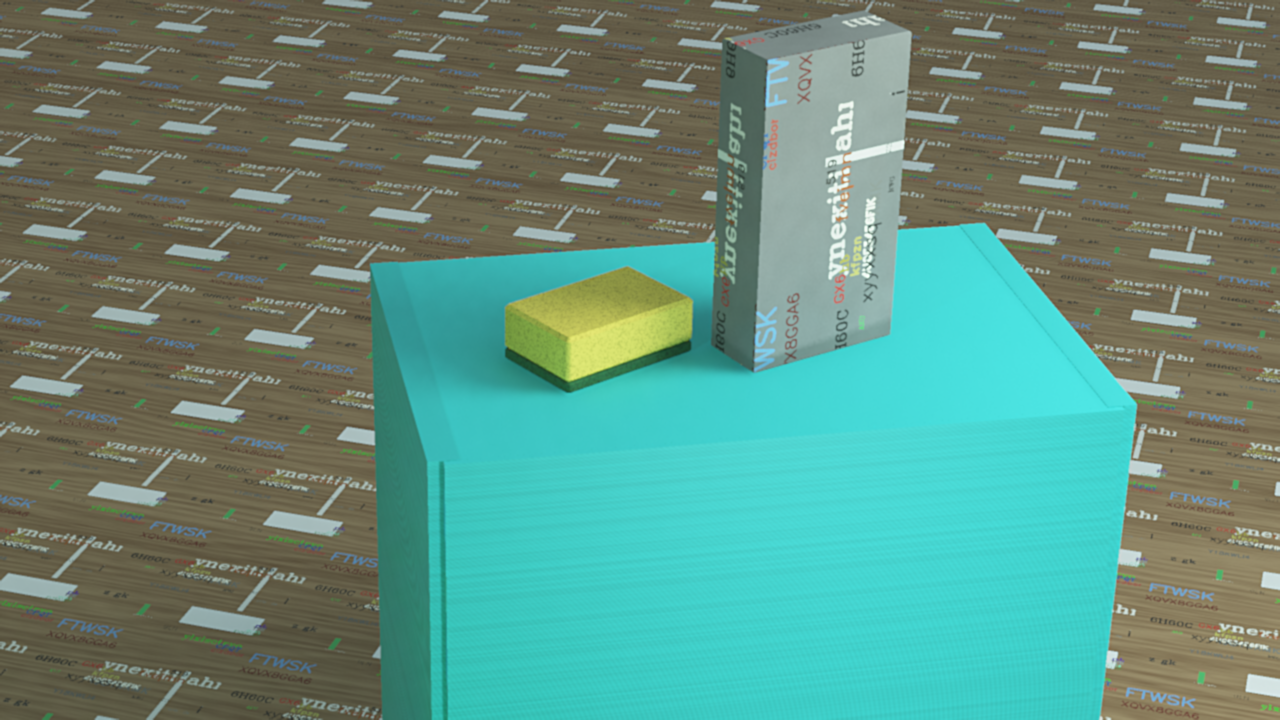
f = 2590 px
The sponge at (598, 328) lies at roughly 1.35m from the camera.
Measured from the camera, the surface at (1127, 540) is 2.17m away.
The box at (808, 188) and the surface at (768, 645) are 0.24m apart.
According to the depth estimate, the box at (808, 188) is 1.35m from the camera.
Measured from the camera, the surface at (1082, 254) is 2.71m away.
